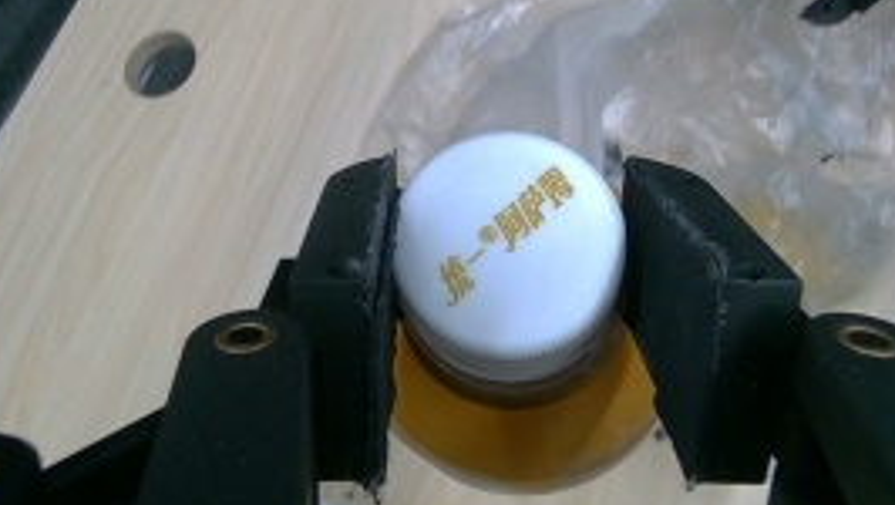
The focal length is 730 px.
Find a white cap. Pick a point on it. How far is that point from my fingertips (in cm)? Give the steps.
Where the fingertips would meet: at (510, 220), depth ~ 11.4 cm
White cap: at (509, 257), depth ~ 9.2 cm
Forward = object depth - fingertip depth = 9.2 - 11.4 = -2.2 cm
Right of the fingertips ~ -0.2 cm
Down from the fingertips ~ 0.3 cm
Distance = sqrt(forward**2 + right**2 + down**2) = sqrt((-2.2)**2 + (-0.2)**2 + 0.3**2) = 2.2 cm
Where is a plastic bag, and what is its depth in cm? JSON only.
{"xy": [728, 92], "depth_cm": 38.6}
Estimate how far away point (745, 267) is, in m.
0.07
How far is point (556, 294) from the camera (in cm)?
9.0
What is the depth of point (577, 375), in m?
0.10
